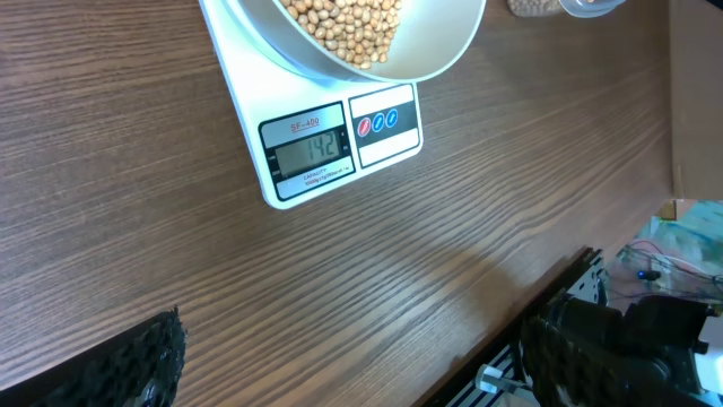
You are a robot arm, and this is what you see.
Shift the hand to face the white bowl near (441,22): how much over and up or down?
5.3 centimeters to the right, 7.4 centimeters up
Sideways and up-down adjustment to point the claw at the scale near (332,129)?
2.1 centimeters to the left, 0.4 centimeters up
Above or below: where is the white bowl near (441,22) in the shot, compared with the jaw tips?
Above
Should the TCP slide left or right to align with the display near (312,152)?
Left
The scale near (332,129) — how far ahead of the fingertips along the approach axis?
~19.3 centimeters
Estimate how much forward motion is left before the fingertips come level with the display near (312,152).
~17.9 centimeters
